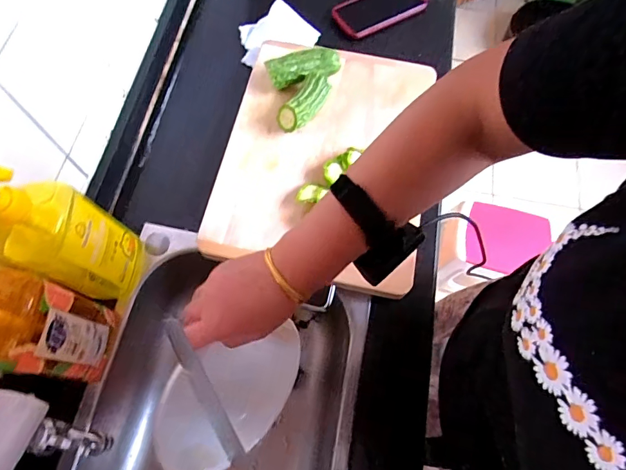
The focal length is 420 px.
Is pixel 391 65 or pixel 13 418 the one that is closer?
pixel 13 418

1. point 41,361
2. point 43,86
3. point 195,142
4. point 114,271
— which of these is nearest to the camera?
point 41,361

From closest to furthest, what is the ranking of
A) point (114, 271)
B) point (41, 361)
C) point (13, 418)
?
point (13, 418) < point (41, 361) < point (114, 271)

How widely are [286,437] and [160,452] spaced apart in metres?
0.257

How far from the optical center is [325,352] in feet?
2.339

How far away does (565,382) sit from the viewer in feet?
0.743

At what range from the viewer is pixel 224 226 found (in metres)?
0.580

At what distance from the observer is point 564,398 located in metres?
0.226

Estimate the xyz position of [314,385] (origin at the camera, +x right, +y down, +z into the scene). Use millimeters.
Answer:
(1, 246, 698)

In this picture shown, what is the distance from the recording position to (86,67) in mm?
610

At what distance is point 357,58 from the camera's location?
72.0 centimetres

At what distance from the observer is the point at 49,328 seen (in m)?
0.426

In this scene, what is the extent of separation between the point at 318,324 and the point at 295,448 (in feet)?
0.629

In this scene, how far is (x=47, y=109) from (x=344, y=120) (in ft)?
1.465

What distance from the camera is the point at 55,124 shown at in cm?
59.8

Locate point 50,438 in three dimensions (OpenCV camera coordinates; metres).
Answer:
(-0.226, 0.175, 0.358)

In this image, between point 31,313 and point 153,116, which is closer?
point 31,313

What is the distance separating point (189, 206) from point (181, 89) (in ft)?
0.691

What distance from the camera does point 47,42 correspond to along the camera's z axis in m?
0.567

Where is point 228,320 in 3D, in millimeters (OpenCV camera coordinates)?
(-78, 79, 388)

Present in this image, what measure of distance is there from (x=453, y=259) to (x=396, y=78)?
27.50 inches

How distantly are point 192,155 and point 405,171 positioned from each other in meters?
0.476

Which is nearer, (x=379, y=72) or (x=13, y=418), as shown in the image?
(x=13, y=418)
